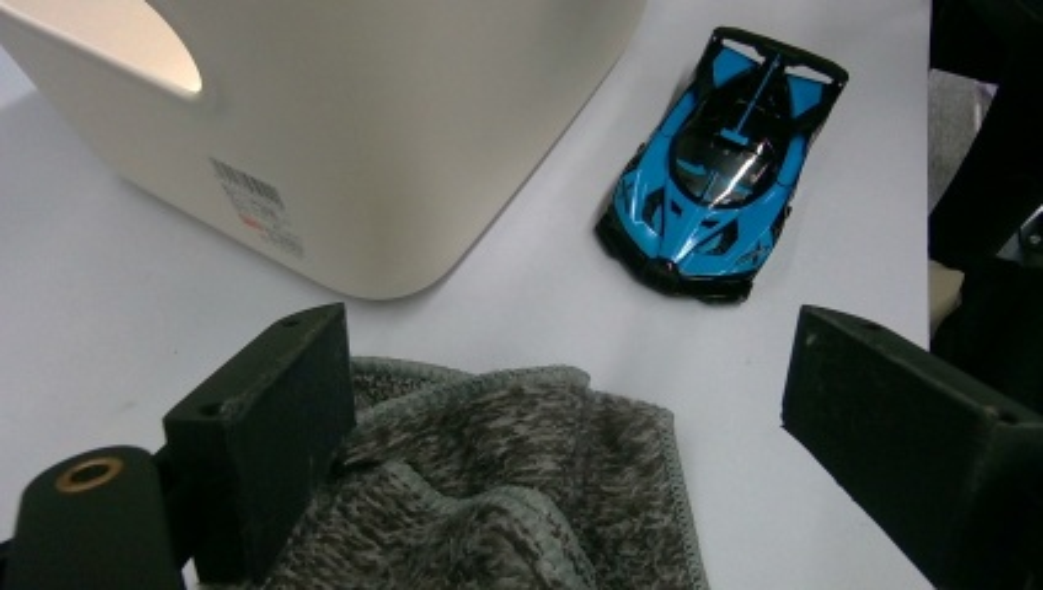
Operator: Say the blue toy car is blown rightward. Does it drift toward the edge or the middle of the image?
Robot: the edge
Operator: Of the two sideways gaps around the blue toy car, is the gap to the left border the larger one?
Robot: yes
